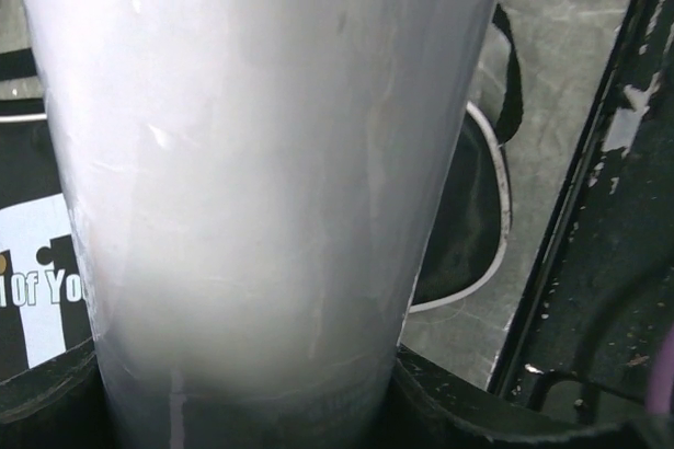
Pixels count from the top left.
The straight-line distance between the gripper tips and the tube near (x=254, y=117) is 10.4 cm.
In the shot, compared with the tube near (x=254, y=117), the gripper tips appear lower.
